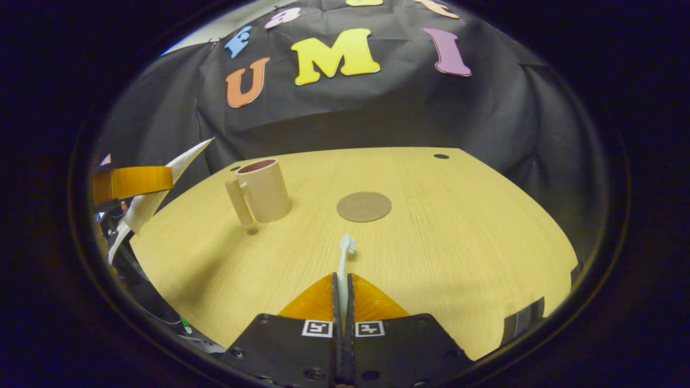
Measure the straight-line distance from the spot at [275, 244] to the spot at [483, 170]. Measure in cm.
~51.8 centimeters.
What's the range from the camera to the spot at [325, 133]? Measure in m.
~0.658 meters.
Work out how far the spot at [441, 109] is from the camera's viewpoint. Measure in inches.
~18.5 inches.
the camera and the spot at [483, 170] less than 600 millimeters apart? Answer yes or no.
Yes.
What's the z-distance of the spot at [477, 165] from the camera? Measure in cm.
~39.5 centimeters.
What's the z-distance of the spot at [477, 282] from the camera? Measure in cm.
~11.6 centimeters.
